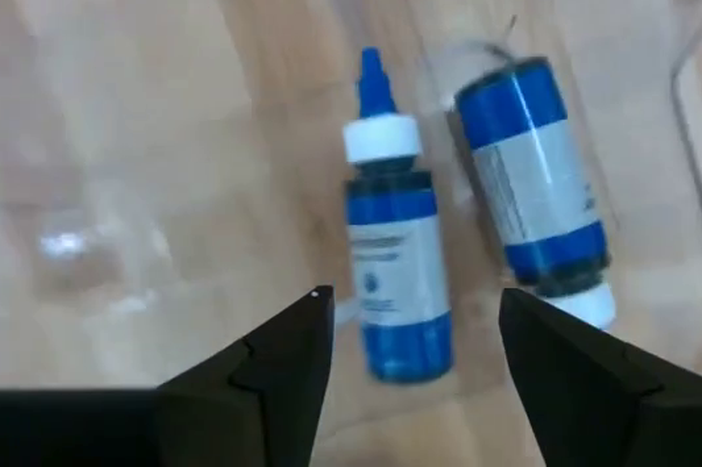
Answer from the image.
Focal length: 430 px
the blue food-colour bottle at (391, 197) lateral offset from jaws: Left: 0.6 cm.
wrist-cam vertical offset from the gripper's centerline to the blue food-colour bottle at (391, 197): Up: 1.3 cm.
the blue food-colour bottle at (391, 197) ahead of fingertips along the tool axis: 5.4 cm.
